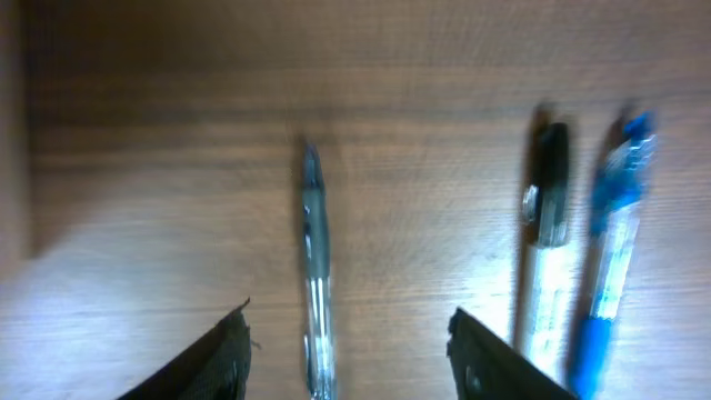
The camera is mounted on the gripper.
### Before grasping the pen at (620, 176), does the gripper need to go left?
(A) Yes
(B) No
(B)

### How far in the gripper's pointing direction does the pen at (620, 176) lie beyond the fingertips?
(A) 7.0 centimetres
(B) 3.7 centimetres
(A)

